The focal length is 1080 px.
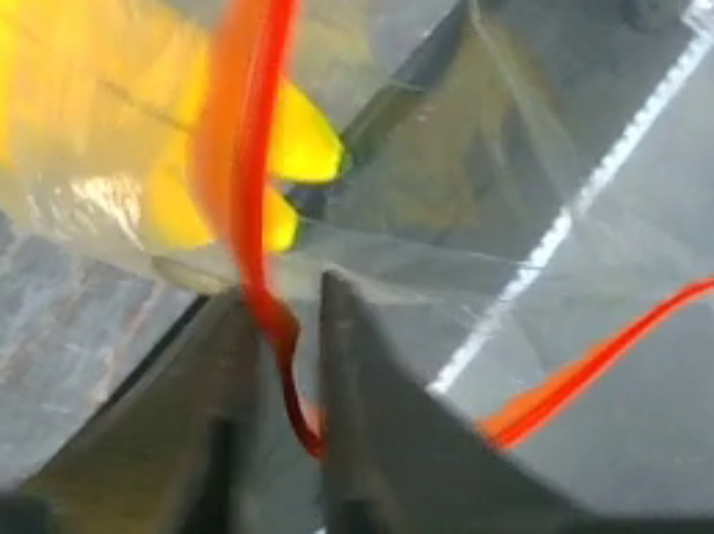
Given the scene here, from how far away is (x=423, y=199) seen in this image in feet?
1.619

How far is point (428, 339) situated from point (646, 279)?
0.165m

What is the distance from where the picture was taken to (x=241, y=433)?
0.113 meters

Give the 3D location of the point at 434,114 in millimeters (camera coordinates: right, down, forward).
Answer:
(34, -69, 484)

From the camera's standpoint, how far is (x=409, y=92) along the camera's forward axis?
47.2 cm

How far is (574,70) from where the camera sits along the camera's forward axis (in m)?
0.534

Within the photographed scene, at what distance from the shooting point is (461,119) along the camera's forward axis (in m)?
0.495

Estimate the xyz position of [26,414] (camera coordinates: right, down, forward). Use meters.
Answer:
(-0.123, 0.054, 0.400)

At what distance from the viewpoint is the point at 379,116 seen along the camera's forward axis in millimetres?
465

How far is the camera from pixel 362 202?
472 mm

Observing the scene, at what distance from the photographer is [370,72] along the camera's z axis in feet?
1.495

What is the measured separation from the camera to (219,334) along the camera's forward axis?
123 millimetres

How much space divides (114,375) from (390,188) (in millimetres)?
146

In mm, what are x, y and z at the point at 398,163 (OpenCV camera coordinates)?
(18, -46, 479)
